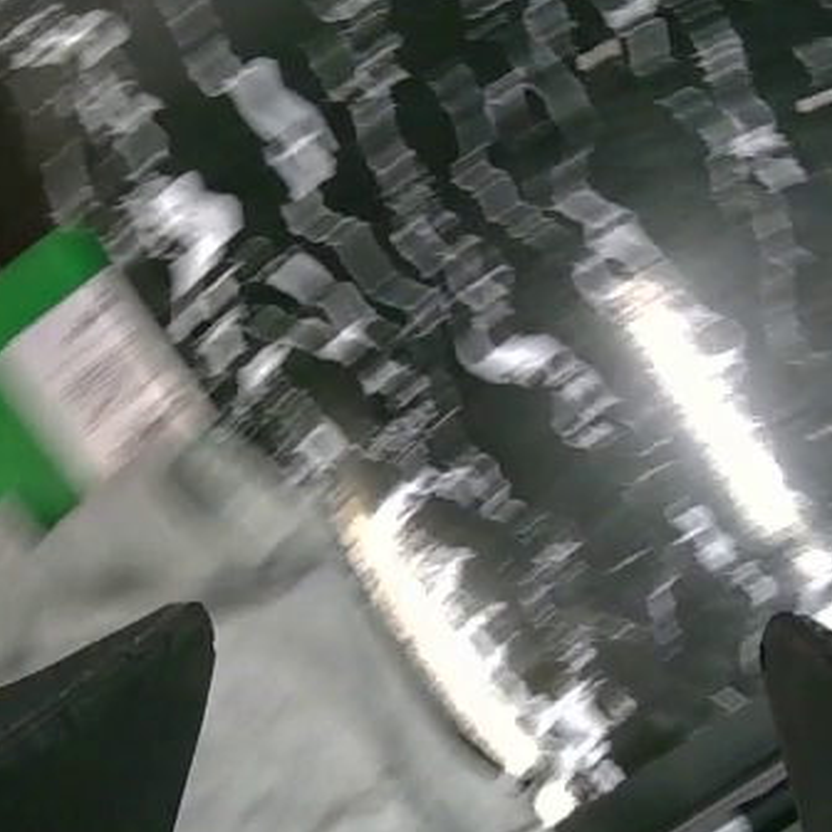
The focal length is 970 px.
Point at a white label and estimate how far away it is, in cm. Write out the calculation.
Location: (95, 380)
Opposite edges: (48, 313), (146, 447)
Size in pixels = sqrt((146 - 48)**2 + (447 - 313)**2) = 166 px
Actual size ~ 6.5 cm
Distance from the camera = focal length * actual size / size in pixels = 970 * 6.5 / 166 = 38.0 cm
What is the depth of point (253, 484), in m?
0.379
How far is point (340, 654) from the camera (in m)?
0.380
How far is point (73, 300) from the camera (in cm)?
37.4
